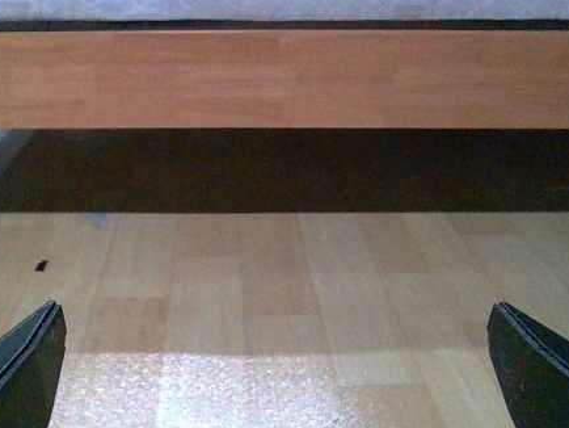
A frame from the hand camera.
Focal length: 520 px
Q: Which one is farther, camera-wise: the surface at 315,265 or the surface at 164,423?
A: The surface at 315,265, I'd say.
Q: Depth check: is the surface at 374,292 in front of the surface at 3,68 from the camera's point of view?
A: No
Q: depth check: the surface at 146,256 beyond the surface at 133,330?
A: Yes
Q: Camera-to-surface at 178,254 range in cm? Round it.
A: 101 centimeters or so.
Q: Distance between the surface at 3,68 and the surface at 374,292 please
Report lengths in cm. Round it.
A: I get 74 centimeters.
